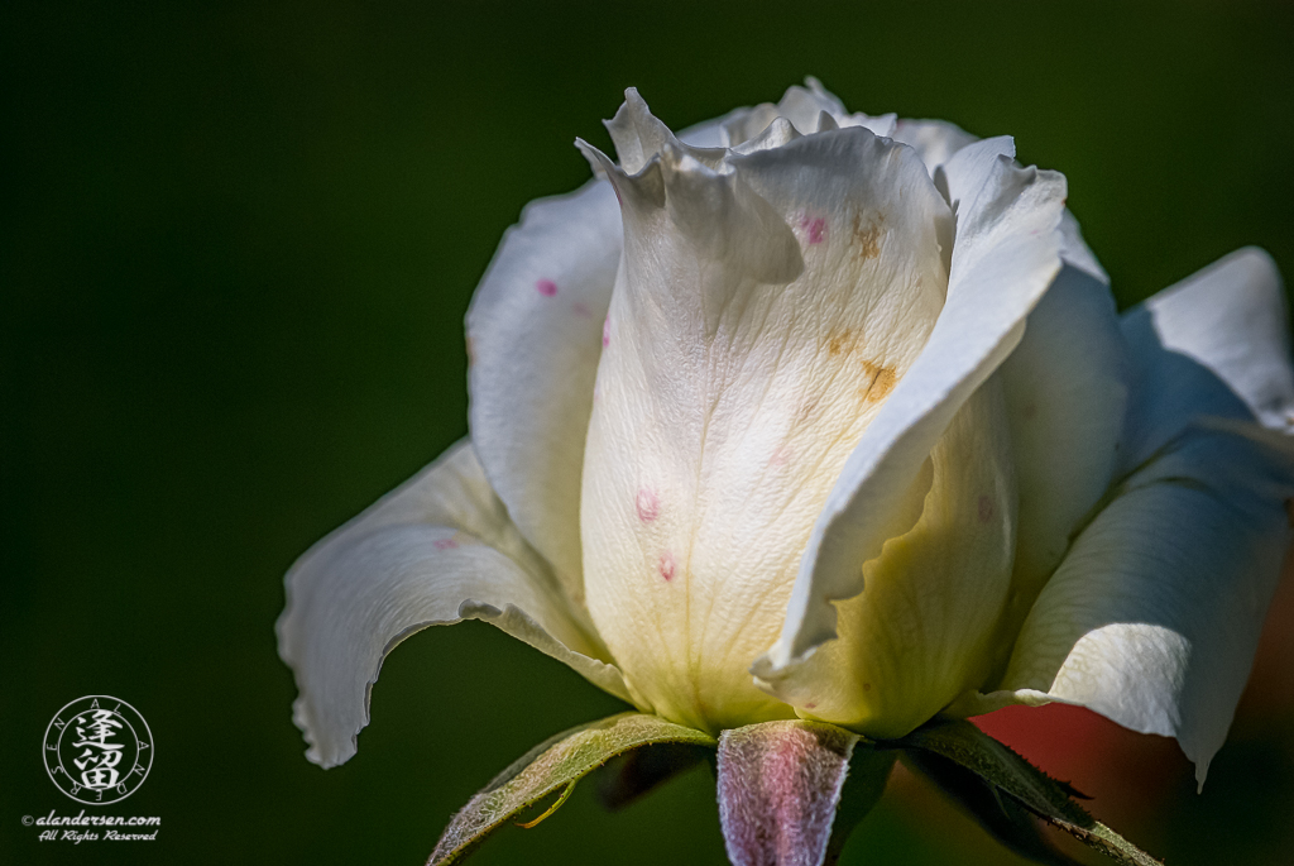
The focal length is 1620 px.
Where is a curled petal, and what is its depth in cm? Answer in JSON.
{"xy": [742, 391], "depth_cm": 12.7}
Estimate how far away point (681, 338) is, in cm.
12.9
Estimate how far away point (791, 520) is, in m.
0.125
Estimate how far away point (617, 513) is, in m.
0.136
